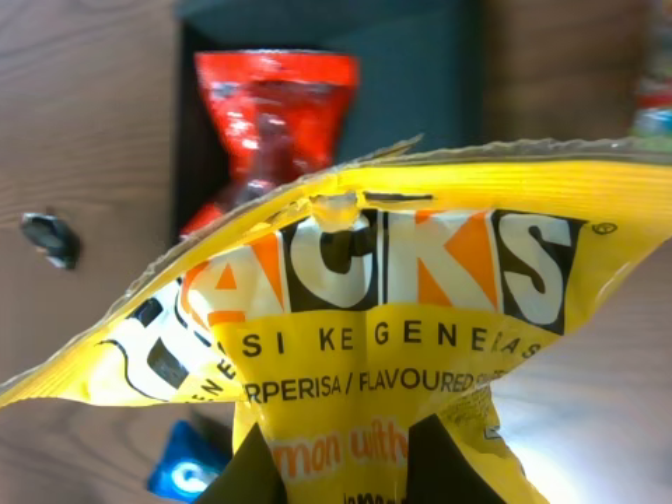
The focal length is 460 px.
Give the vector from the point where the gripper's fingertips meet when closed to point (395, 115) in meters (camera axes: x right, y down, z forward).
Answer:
(0.041, -0.131, 0.226)

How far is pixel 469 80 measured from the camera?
0.978 feet

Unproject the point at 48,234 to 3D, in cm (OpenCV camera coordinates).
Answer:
(-30.1, -1.8, 47.9)

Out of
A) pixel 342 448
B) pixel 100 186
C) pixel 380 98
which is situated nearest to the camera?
pixel 342 448

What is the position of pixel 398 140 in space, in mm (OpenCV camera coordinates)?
(44, -78, 319)

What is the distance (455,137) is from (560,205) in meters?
0.239

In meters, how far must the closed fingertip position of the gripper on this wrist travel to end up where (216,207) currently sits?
0.245

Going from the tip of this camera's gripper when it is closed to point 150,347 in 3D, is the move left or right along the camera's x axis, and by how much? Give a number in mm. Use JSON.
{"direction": "left", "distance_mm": 37}

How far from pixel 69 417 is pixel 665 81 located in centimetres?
57.5

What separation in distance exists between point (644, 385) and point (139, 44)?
0.511 m

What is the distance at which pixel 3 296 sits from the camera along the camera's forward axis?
543 mm

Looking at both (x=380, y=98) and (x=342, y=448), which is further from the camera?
(x=380, y=98)

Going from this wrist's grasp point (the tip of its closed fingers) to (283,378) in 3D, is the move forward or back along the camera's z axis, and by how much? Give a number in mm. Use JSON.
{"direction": "back", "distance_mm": 28}

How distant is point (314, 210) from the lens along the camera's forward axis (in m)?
0.075

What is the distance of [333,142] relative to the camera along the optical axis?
13.13 inches

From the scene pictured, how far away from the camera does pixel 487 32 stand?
297 millimetres

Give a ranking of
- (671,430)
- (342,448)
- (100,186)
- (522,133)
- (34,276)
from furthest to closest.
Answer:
(34,276) > (100,186) > (522,133) > (671,430) > (342,448)

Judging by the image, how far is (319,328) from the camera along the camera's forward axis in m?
0.069

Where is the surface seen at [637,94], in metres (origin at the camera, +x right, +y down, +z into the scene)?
(0.173, -0.090, 0.255)

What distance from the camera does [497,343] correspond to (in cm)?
7.1

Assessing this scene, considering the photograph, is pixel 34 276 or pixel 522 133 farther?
pixel 34 276

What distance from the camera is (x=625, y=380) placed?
25.0 centimetres

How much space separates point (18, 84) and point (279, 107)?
17.07 inches

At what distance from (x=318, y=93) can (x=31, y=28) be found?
450mm

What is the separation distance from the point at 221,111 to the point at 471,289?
30.3cm

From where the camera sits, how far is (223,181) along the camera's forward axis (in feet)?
1.139
